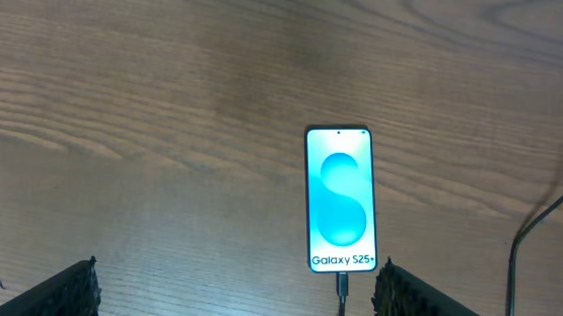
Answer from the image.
estimated width of the phone = 7.5 cm
